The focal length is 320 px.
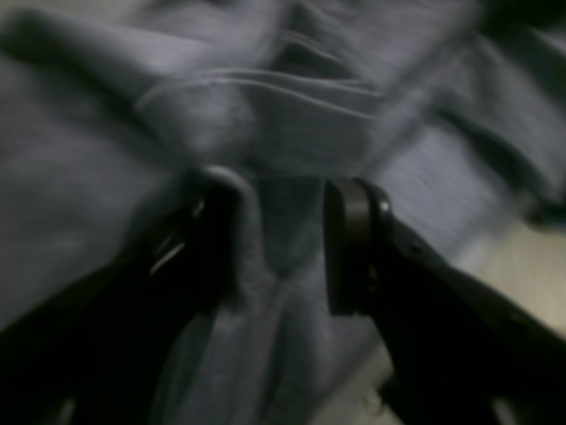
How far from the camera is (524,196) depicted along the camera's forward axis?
160 millimetres

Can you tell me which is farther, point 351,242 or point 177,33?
point 177,33

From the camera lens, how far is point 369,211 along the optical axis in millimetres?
88

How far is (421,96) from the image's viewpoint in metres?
0.163

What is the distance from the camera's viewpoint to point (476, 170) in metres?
0.158

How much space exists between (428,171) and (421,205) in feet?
0.058

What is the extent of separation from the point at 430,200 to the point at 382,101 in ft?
0.175

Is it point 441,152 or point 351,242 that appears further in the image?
point 441,152

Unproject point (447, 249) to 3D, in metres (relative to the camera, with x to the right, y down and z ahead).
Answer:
(0.076, 0.017, 0.148)

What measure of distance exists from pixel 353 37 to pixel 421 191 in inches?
3.37

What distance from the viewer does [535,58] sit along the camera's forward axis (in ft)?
0.578

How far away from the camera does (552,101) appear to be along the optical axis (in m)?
0.176

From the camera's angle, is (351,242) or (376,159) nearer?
(351,242)

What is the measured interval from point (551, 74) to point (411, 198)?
4.56 inches

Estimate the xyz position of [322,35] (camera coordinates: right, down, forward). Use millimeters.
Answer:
(20, -89, 161)

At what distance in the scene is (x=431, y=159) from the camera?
157 millimetres

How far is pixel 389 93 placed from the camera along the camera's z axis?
0.524 feet

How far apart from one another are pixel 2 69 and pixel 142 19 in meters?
0.066

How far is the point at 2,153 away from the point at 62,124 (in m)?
0.030

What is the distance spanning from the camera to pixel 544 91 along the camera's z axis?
0.578ft

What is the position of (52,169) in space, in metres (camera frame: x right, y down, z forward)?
(-0.092, -0.017, 0.129)
